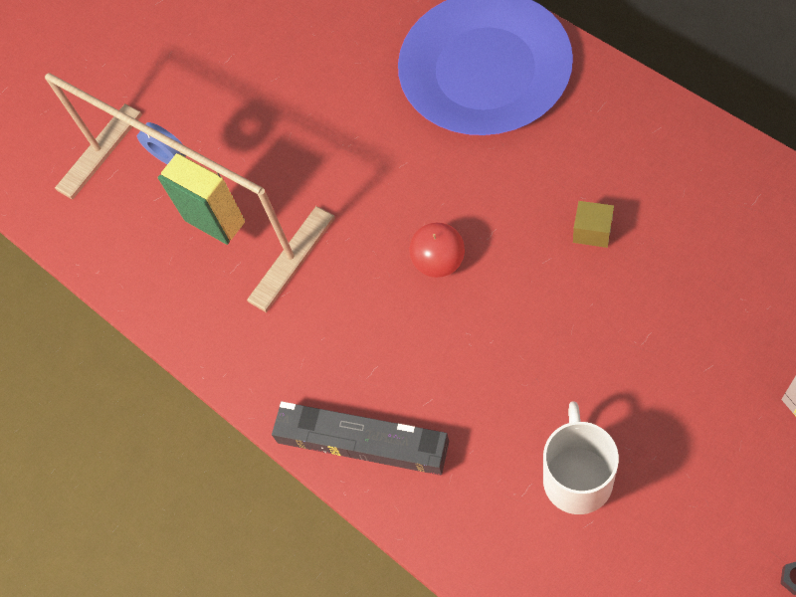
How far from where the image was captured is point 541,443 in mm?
1329

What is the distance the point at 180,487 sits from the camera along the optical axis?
87.07 inches

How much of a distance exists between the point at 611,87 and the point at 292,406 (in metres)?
0.622

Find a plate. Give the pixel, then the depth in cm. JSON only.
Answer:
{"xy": [485, 65], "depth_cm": 155.7}

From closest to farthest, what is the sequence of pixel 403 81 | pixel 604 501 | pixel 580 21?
pixel 604 501
pixel 403 81
pixel 580 21

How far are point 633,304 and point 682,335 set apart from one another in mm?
71

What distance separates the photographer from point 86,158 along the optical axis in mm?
1561

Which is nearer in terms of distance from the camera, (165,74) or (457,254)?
(457,254)

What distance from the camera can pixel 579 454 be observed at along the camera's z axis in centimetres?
131.4

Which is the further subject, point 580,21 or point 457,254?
point 580,21

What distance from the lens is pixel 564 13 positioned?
6.117 ft

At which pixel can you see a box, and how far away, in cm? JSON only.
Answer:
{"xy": [361, 438], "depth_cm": 131.9}

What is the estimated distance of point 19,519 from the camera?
222.3 cm

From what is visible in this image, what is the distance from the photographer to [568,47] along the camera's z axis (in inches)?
60.36

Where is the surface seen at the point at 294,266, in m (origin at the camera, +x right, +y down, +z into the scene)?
(-0.136, -0.042, 1.453)

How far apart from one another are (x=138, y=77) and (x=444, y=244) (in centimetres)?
56.2

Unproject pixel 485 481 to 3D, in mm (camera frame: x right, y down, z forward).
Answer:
(104, 217, 1318)

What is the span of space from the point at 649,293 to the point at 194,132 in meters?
0.671

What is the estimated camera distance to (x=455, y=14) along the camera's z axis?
1587 millimetres
